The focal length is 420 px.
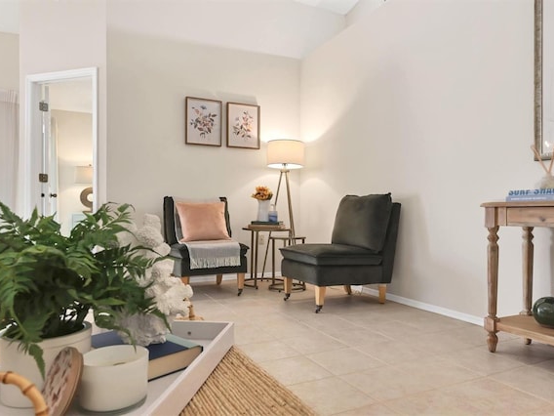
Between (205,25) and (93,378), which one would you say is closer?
(93,378)

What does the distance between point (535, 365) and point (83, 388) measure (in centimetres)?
210

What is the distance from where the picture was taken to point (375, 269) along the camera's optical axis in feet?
10.9

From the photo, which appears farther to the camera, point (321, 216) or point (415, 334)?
point (321, 216)

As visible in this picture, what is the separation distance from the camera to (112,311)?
35.2 inches

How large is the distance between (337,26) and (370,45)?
1697 mm

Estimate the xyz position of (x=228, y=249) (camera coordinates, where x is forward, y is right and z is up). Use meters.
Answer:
(3.81, -0.44, -0.38)

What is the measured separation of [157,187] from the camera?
4415 millimetres

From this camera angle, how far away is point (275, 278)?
4.61m

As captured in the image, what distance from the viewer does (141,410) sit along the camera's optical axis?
2.93ft

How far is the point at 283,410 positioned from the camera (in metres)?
1.16

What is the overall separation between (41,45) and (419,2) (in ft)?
12.2

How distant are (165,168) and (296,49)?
2189 millimetres

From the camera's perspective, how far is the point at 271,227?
4.27 metres

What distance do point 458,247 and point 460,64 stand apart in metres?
1.32

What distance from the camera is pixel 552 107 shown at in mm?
2398

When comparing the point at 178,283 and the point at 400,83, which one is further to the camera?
the point at 400,83

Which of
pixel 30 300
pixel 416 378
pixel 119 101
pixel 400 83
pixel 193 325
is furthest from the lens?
pixel 119 101

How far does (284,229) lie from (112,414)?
11.2 feet

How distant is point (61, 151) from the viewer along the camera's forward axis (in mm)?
6524

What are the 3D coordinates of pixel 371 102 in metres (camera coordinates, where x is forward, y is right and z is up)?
(3.90, 0.88, 0.99)

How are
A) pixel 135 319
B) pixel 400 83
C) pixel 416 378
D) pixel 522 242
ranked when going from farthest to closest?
pixel 400 83, pixel 522 242, pixel 416 378, pixel 135 319

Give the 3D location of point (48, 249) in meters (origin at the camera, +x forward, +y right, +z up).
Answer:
(0.81, -0.44, -0.08)
